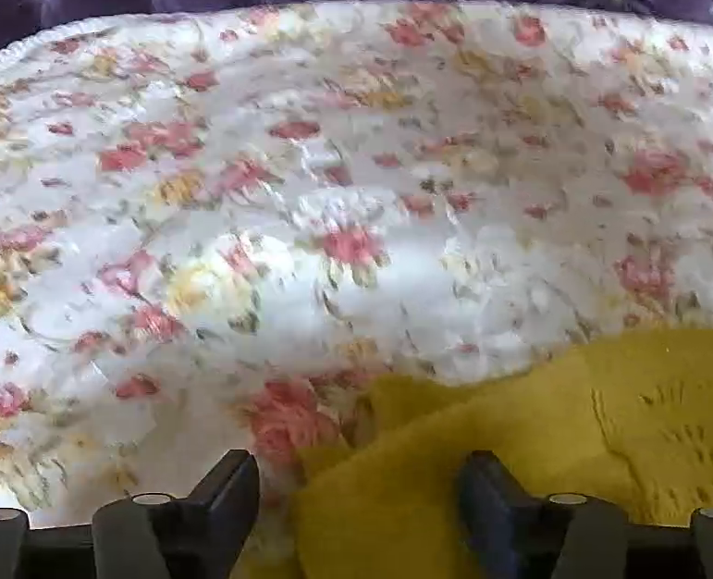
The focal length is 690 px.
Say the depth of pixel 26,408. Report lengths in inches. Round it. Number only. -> 7
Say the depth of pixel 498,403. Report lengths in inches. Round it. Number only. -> 6
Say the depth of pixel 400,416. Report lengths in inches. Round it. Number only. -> 6
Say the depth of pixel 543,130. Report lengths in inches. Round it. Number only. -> 13
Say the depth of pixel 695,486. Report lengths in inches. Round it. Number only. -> 5
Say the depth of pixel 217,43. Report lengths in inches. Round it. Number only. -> 17
